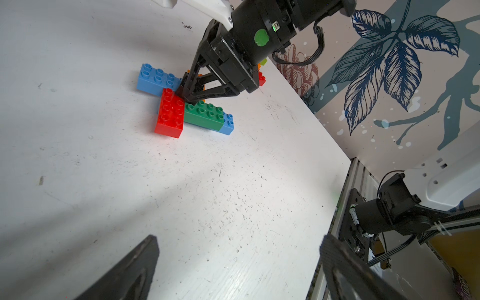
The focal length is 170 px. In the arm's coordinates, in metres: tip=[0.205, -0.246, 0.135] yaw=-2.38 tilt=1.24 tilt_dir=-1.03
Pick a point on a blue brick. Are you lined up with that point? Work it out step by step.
Blue brick: at (155, 80)
Where the gripper would land if it went straight down: (176, 268)
Error right in the picture ≈ -0.088 m
Error up in the picture ≈ 0.195 m
Picture right, in the arm's axes = (cos(yaw), sin(yaw)) = (cos(-2.38), sin(-2.38)) = (-0.724, -0.690)
Picture up, in the arm's axes = (-sin(yaw), cos(yaw)) = (0.690, -0.724)
Move = error right × picture right + error up × picture up = -0.088 × (-0.724, -0.690) + 0.195 × (0.690, -0.724) = (0.198, -0.080) m
New position = tip + move = (0.205, -0.246) + (0.198, -0.080) = (0.403, -0.326) m
Length of the move = √(0.198² + (-0.080)²) = 0.214 m
Lined up (within 0.02 m)? 0.214 ≥ 0.02, so no
